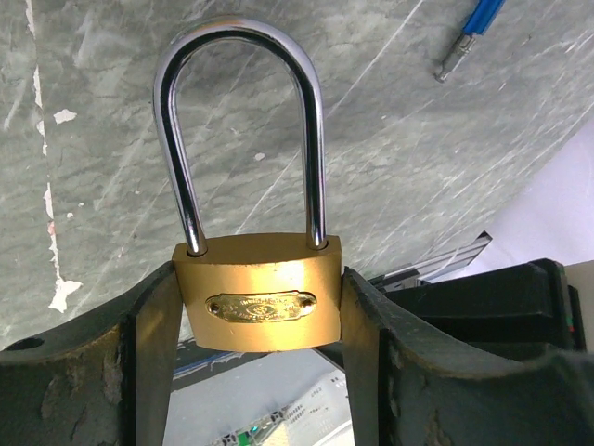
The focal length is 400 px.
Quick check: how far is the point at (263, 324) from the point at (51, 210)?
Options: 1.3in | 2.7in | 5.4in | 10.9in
5.4in
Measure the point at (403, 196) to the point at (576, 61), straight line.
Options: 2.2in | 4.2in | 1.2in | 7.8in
7.8in
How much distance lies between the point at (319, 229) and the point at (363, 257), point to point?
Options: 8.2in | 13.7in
13.7in
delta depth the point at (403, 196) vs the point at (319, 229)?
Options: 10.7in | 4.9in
10.7in
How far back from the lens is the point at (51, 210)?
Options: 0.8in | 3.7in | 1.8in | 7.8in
7.8in
